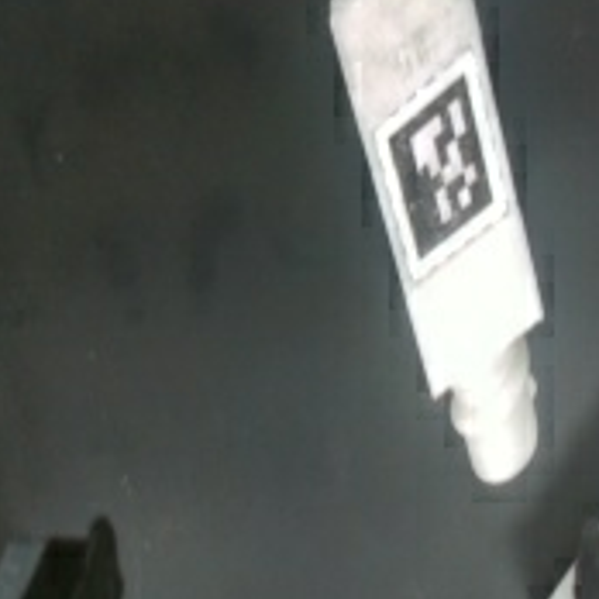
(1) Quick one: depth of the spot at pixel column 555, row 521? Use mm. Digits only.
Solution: 186
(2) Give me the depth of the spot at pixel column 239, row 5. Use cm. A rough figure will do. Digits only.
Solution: 16
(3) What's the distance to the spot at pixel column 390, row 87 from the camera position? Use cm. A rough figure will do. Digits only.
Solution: 14
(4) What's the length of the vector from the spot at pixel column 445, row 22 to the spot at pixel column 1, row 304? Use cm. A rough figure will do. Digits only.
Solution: 14
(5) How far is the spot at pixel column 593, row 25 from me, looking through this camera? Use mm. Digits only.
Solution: 157
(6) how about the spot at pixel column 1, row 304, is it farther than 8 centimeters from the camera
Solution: yep
